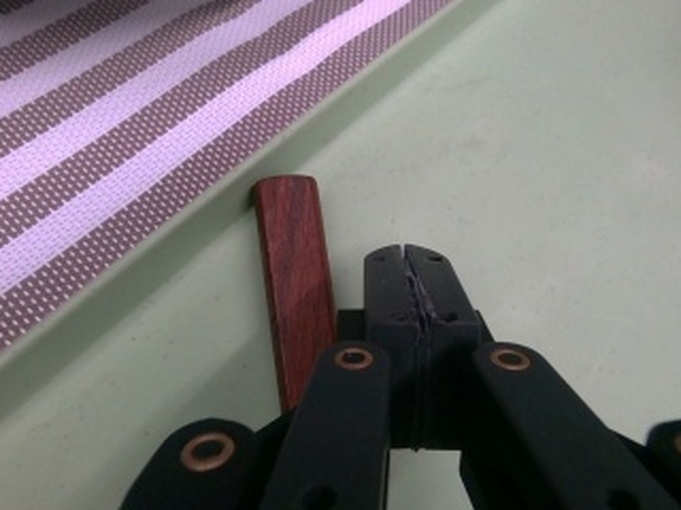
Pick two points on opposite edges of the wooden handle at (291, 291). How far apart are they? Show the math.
True size ≈ 1.5 cm
Opposite edges: (268, 294), (330, 286)
Size in pixels = √((330 − 268)² + (294 − 286)²) = 63 px
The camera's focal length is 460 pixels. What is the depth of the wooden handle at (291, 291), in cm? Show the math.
Distance = focal length × true size / size in pixels = 460 × 1.5 / 63 = 11.0 cm
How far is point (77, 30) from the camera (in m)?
0.144
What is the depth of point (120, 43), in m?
0.144
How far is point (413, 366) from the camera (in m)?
0.076
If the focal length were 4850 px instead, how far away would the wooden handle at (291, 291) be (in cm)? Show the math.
Distance = focal length × true size / size in pixels = 4850 × 1.5 / 63 = 115.5 cm
